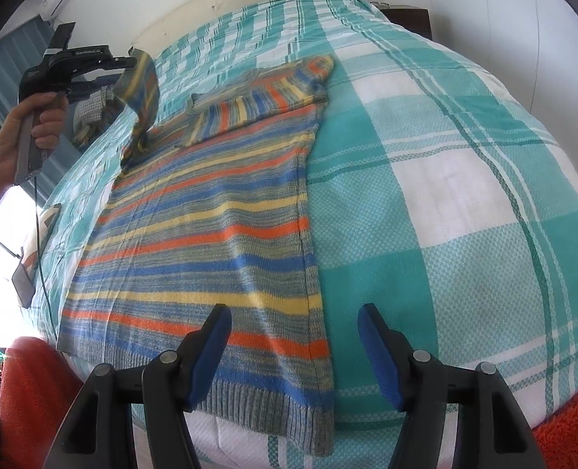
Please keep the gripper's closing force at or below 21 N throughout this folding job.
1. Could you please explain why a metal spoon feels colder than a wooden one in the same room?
Metal conducts heat away from your hand faster than wood does.
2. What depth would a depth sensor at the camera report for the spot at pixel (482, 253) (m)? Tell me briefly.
Somewhere near 0.112 metres.
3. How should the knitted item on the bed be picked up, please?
Gently, without stretching the knit
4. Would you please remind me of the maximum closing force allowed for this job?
The closing force should not go above 21 N.
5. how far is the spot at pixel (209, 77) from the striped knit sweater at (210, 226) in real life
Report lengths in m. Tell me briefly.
Around 0.549 metres.
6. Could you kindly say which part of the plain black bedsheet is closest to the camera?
The bedsheet isn't plain black; it has green and white stripes.
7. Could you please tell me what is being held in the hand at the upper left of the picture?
A black hand-held gripper
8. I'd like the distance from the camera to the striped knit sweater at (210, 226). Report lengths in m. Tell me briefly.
Roughly 0.196 metres from the viewpoint.
